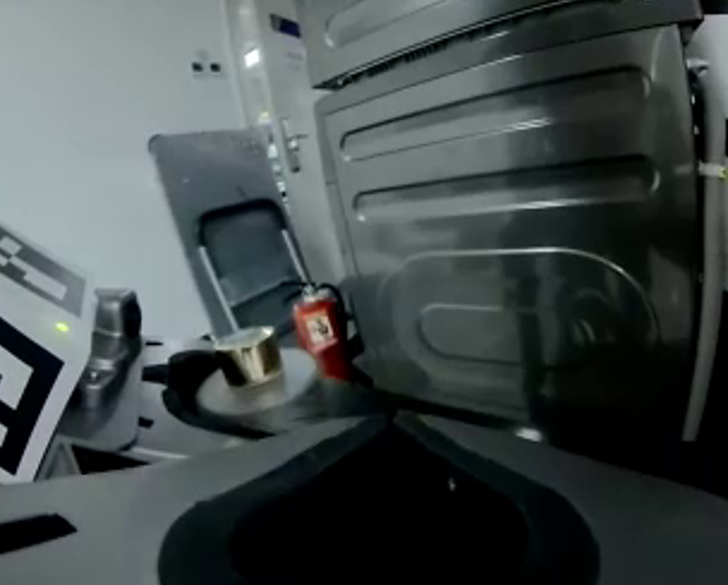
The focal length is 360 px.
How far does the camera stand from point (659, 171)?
28.6cm

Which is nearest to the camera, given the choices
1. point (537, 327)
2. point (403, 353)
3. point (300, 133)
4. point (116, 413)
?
point (116, 413)

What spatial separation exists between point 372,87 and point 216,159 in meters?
1.43

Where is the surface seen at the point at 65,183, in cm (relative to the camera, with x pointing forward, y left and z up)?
(123.9, 125.8, 41.4)

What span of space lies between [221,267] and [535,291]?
1.47m

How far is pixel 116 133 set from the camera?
1.37 m

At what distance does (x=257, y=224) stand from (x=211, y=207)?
25.9 cm

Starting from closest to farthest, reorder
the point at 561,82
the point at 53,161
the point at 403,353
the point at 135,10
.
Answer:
the point at 561,82
the point at 403,353
the point at 53,161
the point at 135,10

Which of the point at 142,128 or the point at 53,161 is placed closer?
the point at 53,161

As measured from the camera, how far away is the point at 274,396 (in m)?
0.16

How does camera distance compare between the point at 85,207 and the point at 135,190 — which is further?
the point at 135,190

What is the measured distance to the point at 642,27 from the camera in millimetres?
236

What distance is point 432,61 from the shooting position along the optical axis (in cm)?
37.8

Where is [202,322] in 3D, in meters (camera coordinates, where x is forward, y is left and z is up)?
(1.739, 0.802, -0.160)

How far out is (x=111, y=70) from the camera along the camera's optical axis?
1.30 m

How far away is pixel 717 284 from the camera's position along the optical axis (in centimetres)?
29.1

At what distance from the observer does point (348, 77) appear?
0.46 meters

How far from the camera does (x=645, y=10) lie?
0.740ft

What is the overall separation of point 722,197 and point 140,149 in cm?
194.9

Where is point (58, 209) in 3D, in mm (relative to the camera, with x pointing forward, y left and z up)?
(1230, 1268, 300)

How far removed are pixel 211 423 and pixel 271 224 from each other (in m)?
1.80

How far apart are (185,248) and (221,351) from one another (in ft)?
4.96

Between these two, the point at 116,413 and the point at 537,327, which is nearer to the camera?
the point at 116,413
